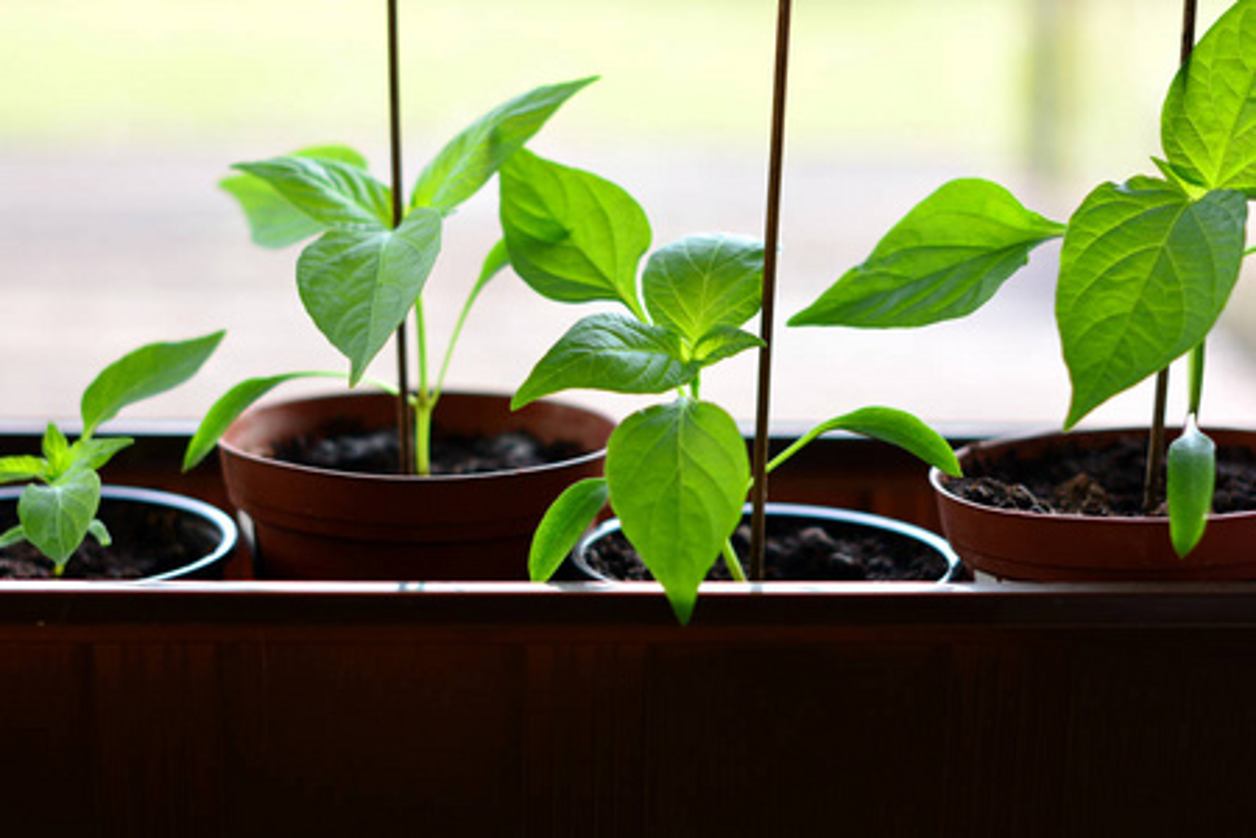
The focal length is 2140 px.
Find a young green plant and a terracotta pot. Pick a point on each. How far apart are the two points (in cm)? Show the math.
Young green plant: pixel (654, 353), depth ≈ 54.5 cm
Terracotta pot: pixel (397, 501), depth ≈ 59.1 cm
Difference in the image plane ≈ 8.1 cm
Depth difference = 59.1 - 54.5 = 4.6 cm
Straight-line distance = sqrt(difference in the image plane^2 + depth difference^2) = sqrt(8.1^2 + 4.6^2) = 9.3 cm
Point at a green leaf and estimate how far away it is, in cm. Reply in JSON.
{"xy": [936, 261], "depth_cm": 55.6}
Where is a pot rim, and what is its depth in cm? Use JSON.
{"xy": [403, 479], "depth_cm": 59.2}
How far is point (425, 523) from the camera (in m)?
0.593
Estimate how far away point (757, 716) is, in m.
0.535
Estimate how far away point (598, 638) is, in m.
0.528
